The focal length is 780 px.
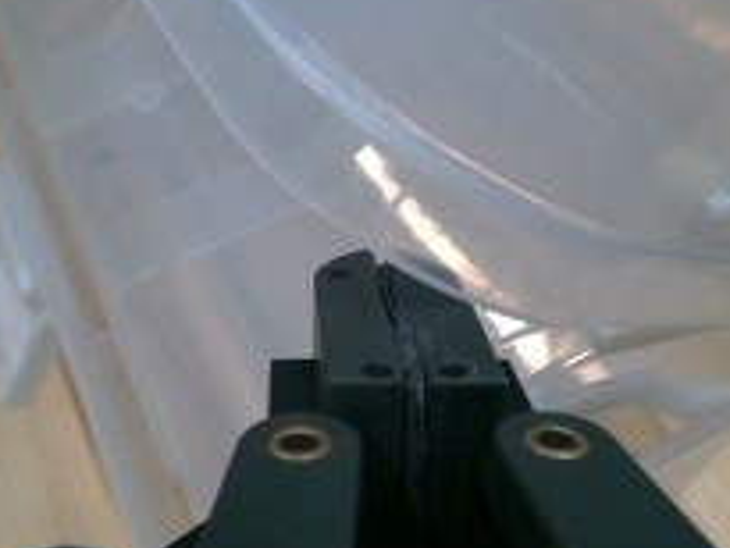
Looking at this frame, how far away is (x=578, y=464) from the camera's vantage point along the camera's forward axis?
2.70 inches

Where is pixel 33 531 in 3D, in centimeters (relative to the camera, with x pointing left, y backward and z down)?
(12.2, -27.9, 9.5)

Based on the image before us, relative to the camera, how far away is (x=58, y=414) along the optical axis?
0.308m

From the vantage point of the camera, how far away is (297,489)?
65 mm

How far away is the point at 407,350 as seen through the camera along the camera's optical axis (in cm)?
8.9

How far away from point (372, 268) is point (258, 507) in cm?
6.1

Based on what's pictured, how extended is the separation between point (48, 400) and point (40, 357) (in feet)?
0.266

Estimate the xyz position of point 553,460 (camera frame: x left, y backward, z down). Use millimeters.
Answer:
(-16, -69, 16)

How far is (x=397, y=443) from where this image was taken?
0.262 feet

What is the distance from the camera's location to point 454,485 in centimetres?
8.1

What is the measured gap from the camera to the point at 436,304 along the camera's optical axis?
0.101 meters

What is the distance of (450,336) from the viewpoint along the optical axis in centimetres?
9.0

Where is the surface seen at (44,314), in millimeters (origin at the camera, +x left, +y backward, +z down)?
(96, -227, 12)

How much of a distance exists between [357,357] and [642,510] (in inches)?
1.27

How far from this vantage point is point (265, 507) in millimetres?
62
